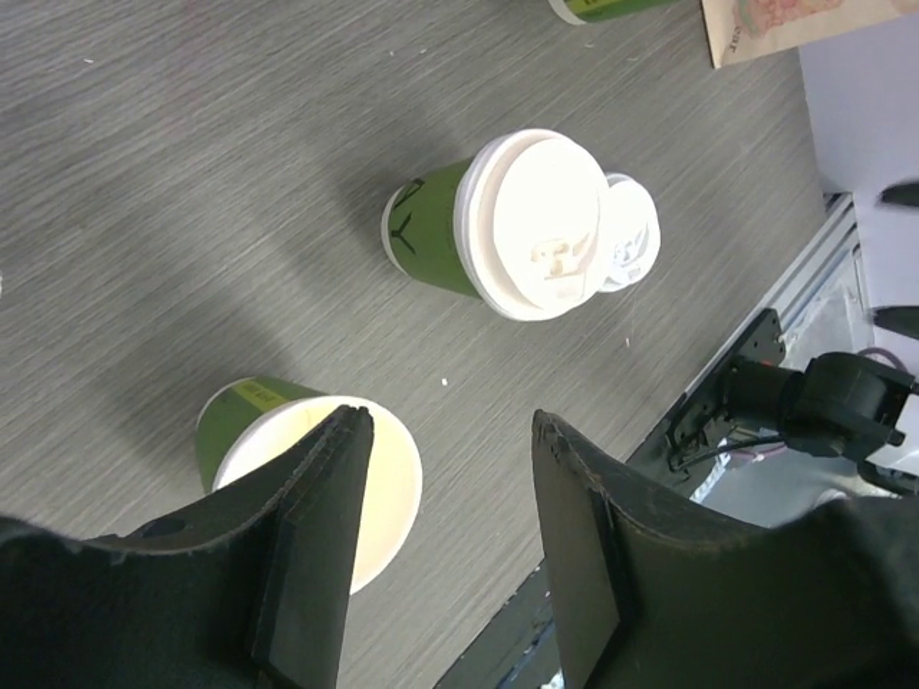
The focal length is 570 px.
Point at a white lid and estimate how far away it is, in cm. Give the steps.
Pixel: (629, 204)
Edges: (628, 286), (636, 183)
Size in pixels = sqrt((636 - 628)**2 + (286 - 183)**2) = 103 px
True size ~ 7.7 cm
Distance = focal length * true size / size in pixels = 570 * 7.7 / 103 = 42.6 cm
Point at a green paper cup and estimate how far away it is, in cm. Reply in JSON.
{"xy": [256, 416], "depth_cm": 21.9}
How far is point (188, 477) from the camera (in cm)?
29.7
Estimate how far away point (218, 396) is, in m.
0.284
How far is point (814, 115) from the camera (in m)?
0.630
